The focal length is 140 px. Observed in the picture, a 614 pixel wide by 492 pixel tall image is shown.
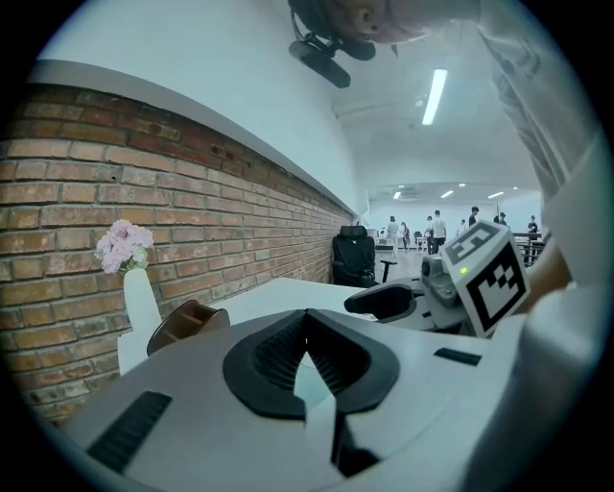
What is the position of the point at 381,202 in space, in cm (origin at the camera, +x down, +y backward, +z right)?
(-127.6, -421.5, 241.9)

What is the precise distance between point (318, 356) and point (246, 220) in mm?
655

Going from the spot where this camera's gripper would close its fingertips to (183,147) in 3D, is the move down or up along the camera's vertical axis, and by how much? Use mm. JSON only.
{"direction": "up", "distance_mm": 388}

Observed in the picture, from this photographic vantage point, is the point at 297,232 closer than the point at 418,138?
Yes

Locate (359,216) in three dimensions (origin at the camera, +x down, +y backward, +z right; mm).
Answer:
(-584, -3158, 1229)

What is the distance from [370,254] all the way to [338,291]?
1.20 metres

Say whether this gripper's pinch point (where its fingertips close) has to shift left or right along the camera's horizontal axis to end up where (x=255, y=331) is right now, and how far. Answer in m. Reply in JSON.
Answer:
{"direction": "left", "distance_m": 0.037}

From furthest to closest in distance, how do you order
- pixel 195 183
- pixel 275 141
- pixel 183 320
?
1. pixel 275 141
2. pixel 195 183
3. pixel 183 320

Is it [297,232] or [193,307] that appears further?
[297,232]

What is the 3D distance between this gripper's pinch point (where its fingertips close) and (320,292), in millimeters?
555

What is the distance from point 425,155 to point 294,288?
3.90 meters

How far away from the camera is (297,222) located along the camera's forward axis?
3.494 ft

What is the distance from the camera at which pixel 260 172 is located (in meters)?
0.72

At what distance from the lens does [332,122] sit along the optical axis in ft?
4.95

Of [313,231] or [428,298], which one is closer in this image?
[428,298]

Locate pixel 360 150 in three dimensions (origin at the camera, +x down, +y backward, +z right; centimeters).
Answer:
(-221.0, -301.3, 131.7)

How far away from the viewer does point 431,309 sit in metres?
0.10

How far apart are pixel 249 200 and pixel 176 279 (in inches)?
18.23

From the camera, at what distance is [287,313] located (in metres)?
0.10

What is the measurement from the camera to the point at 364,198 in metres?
3.22

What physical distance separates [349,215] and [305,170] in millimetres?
2191

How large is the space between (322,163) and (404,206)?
13.296 feet

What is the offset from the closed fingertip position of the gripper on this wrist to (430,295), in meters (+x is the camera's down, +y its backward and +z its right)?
(0.001, -0.005, 0.119)

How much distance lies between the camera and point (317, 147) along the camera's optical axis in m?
1.05

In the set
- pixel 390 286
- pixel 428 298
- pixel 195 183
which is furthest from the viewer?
pixel 195 183

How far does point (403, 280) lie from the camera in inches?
6.91

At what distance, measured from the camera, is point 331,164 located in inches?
53.74
